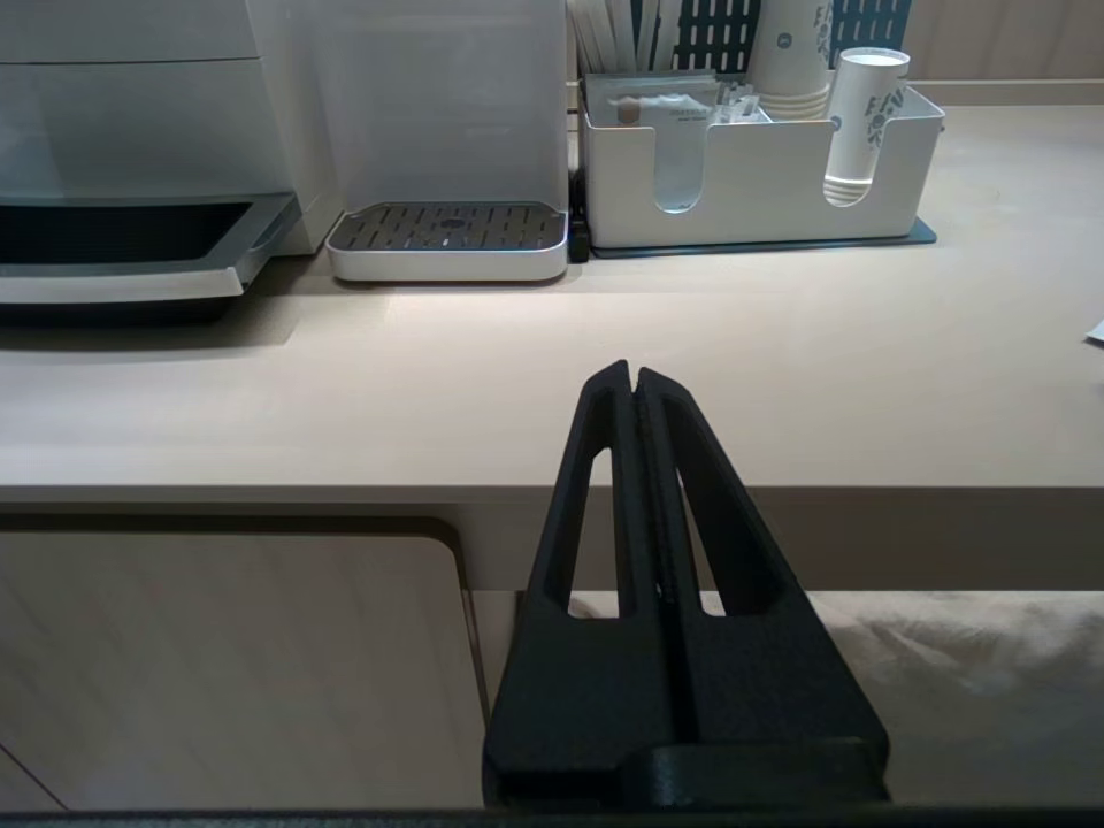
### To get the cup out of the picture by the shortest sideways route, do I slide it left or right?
right

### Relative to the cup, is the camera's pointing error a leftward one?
yes

